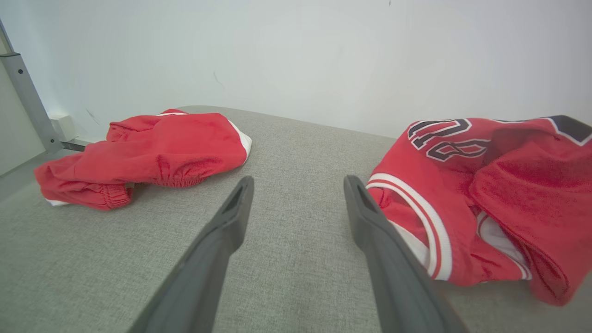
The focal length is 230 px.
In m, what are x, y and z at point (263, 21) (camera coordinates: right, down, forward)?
(-0.077, -0.376, 0.525)

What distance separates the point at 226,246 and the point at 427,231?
0.532ft

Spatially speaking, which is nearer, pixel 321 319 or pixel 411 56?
pixel 321 319

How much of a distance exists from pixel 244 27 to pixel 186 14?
15.3 cm

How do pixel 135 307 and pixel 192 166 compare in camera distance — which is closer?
pixel 135 307

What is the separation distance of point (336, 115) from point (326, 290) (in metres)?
0.52

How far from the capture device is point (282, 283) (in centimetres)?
18.1

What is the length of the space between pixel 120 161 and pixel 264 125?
250mm

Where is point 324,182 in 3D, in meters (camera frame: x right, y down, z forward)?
(0.037, 0.007, 0.284)

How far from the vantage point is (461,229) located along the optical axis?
17.9 cm

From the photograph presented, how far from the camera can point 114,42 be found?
1.937 ft

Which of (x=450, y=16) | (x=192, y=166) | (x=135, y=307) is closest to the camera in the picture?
(x=135, y=307)

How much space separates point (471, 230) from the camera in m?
0.18

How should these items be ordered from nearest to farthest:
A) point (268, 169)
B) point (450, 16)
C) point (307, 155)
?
point (268, 169) → point (307, 155) → point (450, 16)

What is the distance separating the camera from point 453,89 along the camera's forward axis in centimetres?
54.2

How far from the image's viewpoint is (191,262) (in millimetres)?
65

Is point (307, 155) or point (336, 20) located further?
point (336, 20)

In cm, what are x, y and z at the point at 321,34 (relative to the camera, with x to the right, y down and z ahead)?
(6.0, -34.2, 52.4)

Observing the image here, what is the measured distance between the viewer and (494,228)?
0.18 m

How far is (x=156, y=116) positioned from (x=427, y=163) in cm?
33.5

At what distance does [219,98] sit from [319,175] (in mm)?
483

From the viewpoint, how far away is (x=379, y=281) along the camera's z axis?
6.9 centimetres

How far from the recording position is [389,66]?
53.9 cm
